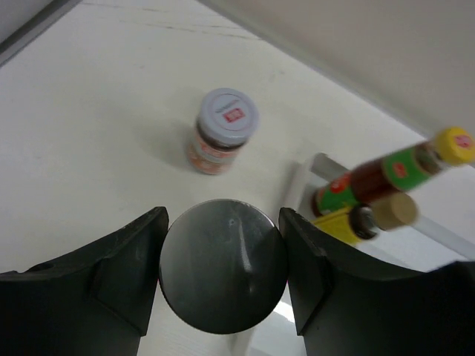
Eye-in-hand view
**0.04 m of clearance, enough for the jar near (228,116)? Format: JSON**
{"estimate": false}

